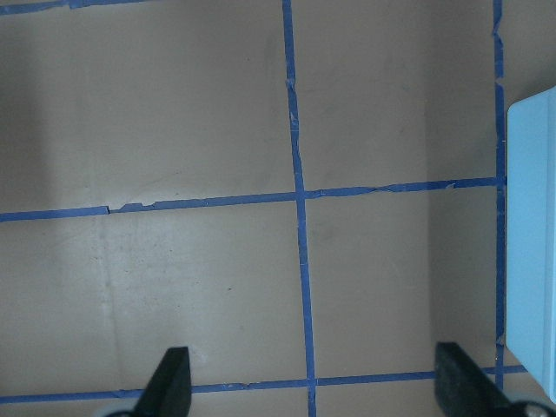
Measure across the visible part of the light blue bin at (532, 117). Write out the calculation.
Physical span ~ 29.9 cm
Edges: (531, 97), (531, 373)
Span in pixels = 373 - 97 = 276 px
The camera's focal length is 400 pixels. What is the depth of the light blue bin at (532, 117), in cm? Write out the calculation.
Depth = focal length * physical span / span in pixels = 400 * 29.9 / 276 = 43.3 cm
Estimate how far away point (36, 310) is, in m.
0.508
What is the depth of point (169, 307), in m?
0.505
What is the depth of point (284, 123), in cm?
47.2
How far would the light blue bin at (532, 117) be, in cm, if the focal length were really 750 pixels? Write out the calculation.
Depth = focal length * physical span / span in pixels = 750 * 29.9 / 276 = 81.2 cm
